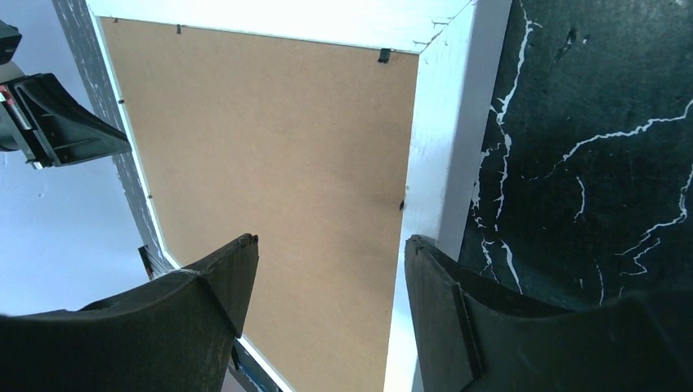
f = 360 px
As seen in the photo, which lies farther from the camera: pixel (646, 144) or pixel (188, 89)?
Pixel (188, 89), I'd say.
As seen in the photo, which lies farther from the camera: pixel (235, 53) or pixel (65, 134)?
Pixel (65, 134), I'd say.
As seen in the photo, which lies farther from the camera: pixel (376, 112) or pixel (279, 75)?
Pixel (279, 75), I'd say.
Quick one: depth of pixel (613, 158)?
The camera is 11.2 centimeters from pixel (613, 158).
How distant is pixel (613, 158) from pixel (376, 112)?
~8.5 centimeters
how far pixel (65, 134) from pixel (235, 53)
Roughly 33.5 centimeters in a straight line.
